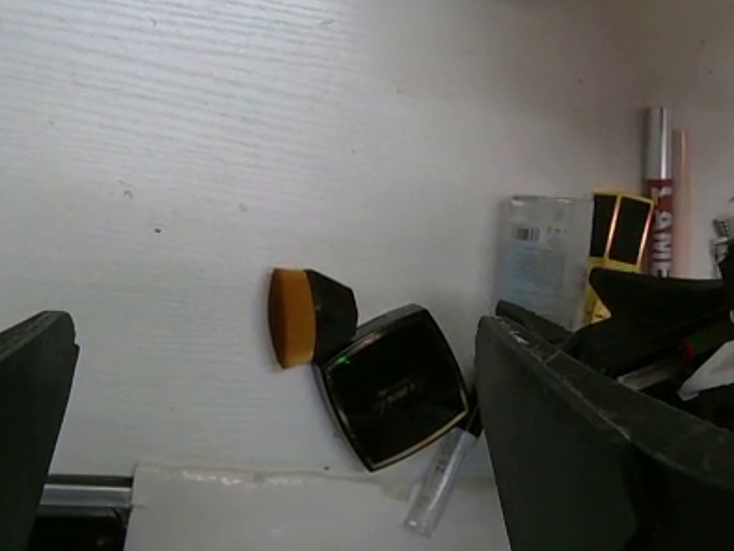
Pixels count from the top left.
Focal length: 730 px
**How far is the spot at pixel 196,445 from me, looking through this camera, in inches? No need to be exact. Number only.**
14

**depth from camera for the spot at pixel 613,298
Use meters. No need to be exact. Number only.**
0.35

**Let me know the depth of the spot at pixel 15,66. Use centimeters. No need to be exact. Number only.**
30

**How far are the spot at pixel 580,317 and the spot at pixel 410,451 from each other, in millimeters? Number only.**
121

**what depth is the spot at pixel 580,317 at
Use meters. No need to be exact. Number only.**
0.41

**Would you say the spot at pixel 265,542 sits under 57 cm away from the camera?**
Yep

